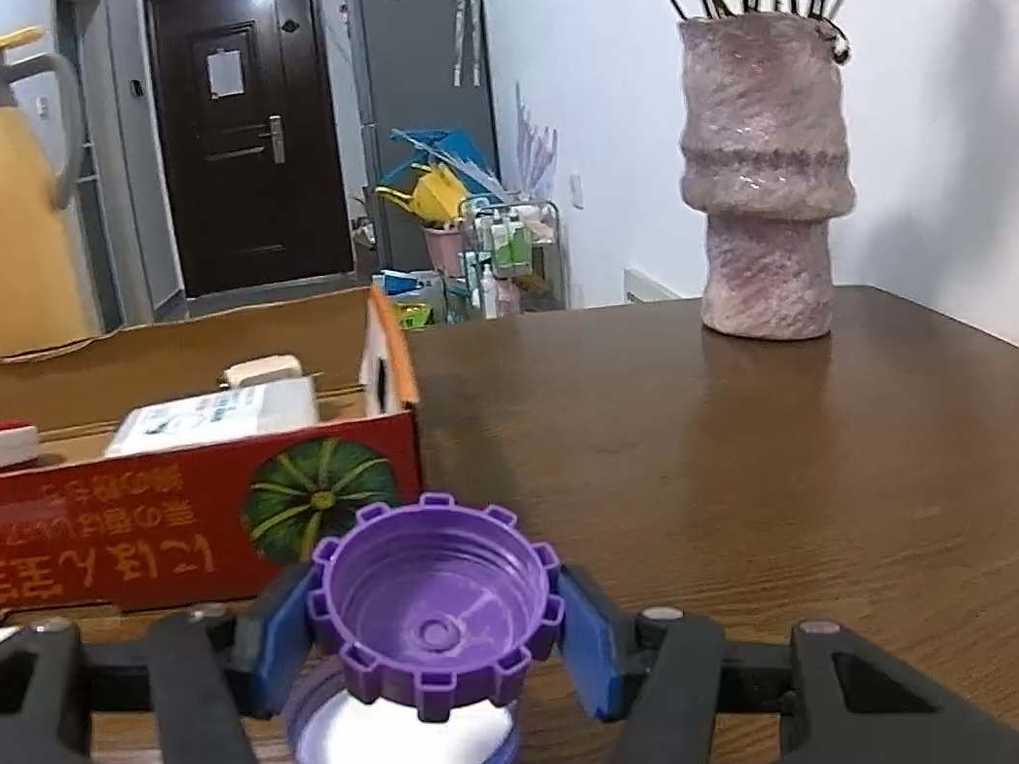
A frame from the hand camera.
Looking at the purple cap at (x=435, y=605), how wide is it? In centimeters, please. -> 4.4
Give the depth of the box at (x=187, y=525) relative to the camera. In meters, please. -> 0.262
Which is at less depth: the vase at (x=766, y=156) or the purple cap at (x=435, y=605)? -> purple cap
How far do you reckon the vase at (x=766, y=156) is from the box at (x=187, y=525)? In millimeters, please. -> 431
